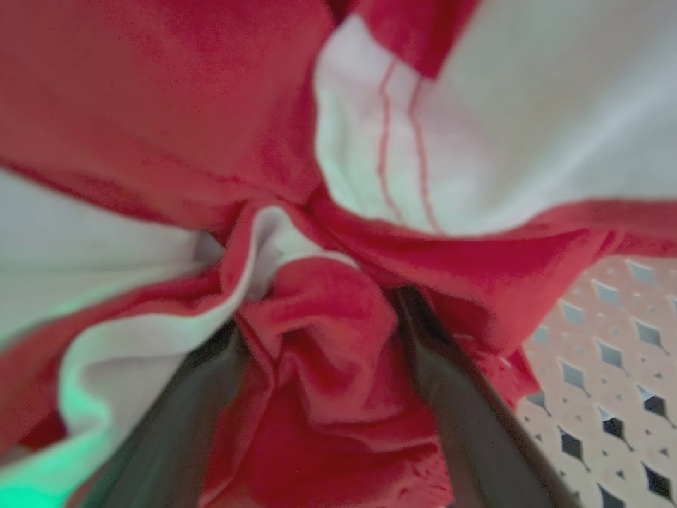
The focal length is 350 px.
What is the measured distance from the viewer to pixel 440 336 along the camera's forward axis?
8.5 centimetres

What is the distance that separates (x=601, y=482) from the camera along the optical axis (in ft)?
0.261

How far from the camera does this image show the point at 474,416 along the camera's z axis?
2.62 inches

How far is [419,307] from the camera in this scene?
9.2cm

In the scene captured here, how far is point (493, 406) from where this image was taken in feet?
0.220

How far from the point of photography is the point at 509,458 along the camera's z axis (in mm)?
58
